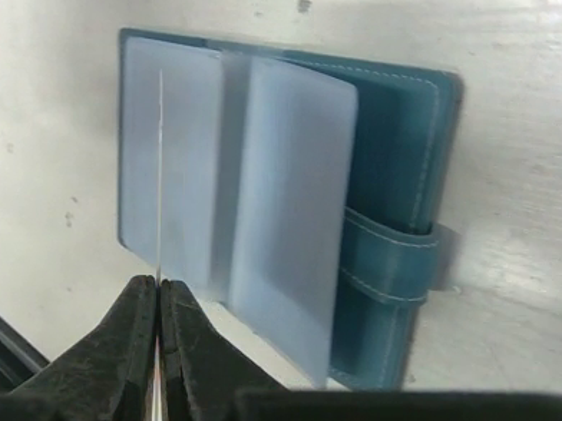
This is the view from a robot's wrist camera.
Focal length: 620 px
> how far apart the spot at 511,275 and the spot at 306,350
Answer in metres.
0.065
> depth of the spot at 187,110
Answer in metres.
0.235
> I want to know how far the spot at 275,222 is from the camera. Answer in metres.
0.210
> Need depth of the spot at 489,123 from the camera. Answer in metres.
0.172
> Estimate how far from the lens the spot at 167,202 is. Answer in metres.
0.256
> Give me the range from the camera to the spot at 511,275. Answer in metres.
0.175
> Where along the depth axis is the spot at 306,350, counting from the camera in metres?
0.204
